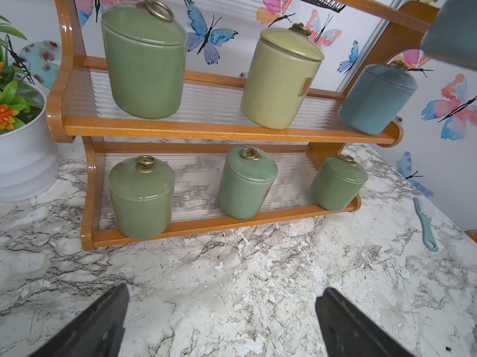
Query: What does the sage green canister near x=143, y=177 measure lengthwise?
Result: 3.9 inches
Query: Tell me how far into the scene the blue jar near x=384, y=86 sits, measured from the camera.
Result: 11.0 inches
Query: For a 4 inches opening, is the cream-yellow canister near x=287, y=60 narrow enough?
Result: yes
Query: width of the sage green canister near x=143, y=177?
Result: 2.7 inches
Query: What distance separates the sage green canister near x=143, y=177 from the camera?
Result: 9.1 inches
